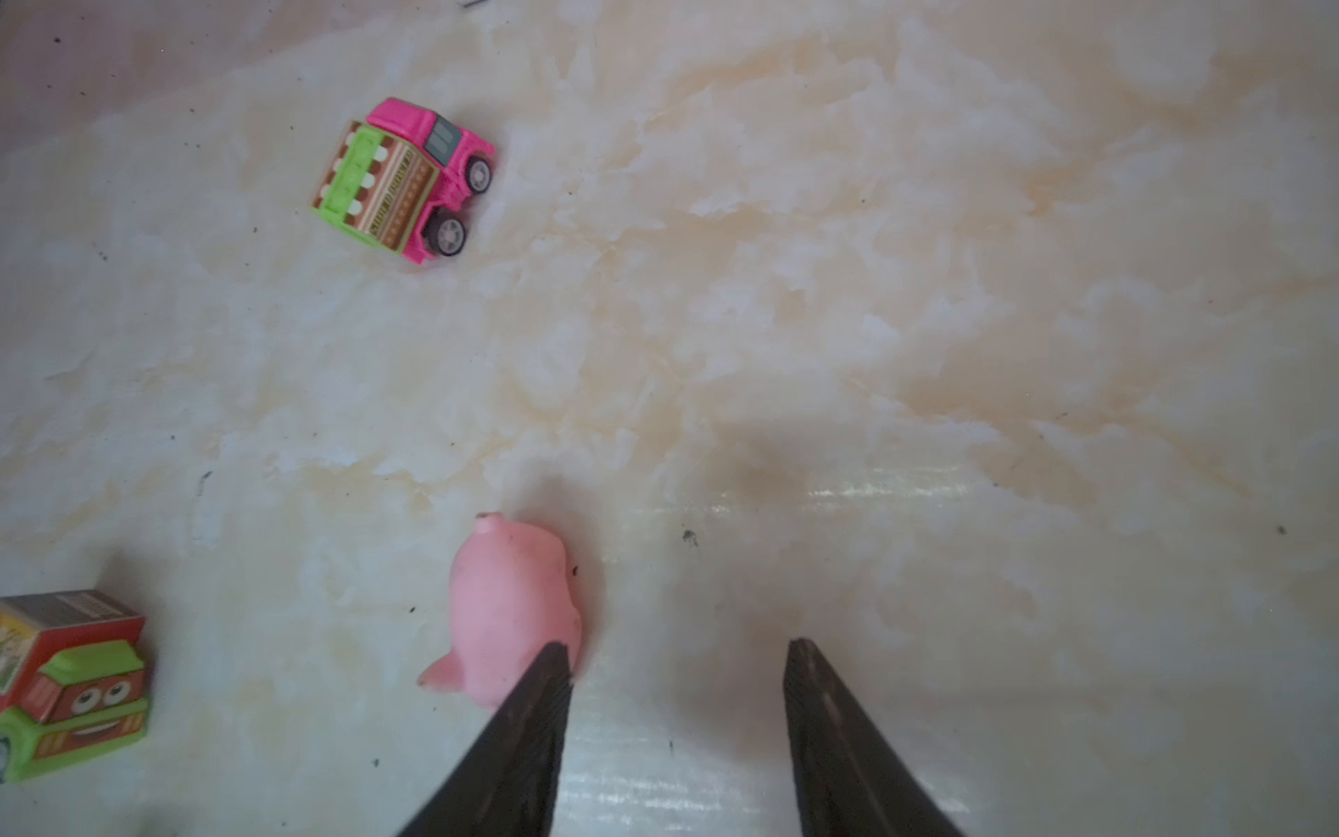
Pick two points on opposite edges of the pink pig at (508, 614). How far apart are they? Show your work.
True span ≈ 3.6 cm
Edge pixels: (448, 597), (581, 636)
Span in the image = sqrt((581 - 448)^2 + (636 - 597)^2) = 139 px
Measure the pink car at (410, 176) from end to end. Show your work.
True span ≈ 4.2 cm
Edge pixels: (377, 245), (440, 115)
Span in the image = sqrt((440 - 377)^2 + (245 - 115)^2) = 144 px
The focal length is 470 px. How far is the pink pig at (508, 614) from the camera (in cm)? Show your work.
Distance from the camera = focal length * true span / span in the image = 470 * 3.6 / 139 = 12.2 cm
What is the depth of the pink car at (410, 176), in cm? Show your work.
Distance from the camera = focal length * true span / span in the image = 470 * 4.2 / 144 = 13.7 cm
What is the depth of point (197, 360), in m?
0.180
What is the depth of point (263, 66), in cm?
20.0
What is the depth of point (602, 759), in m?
0.127
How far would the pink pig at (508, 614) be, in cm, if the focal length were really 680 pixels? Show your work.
Distance from the camera = focal length * true span / span in the image = 680 * 3.6 / 139 = 17.6 cm
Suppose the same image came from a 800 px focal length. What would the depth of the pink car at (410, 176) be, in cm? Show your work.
Distance from the camera = focal length * true span / span in the image = 800 * 4.2 / 144 = 23.3 cm
